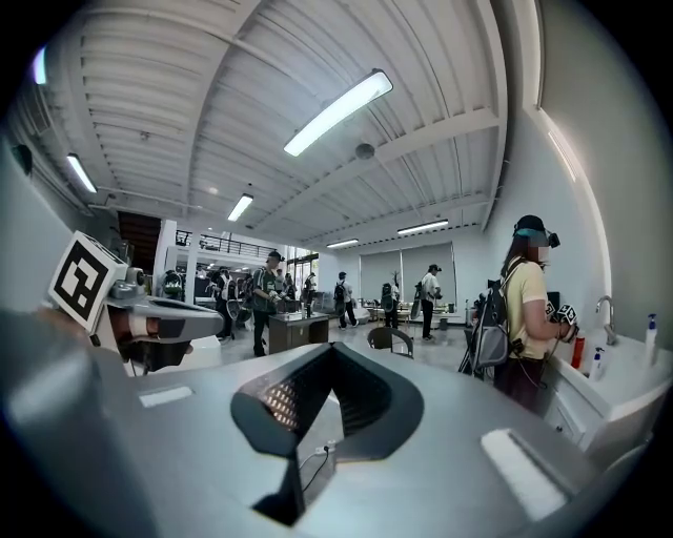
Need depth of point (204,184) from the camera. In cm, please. Roughly 210.3 centimetres
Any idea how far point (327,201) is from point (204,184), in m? Roughly 2.318 metres
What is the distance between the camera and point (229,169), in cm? Roughly 191.3 centimetres
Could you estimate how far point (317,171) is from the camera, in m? Roughly 2.200 metres
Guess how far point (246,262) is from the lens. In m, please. Roughly 5.097 metres
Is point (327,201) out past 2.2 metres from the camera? Yep
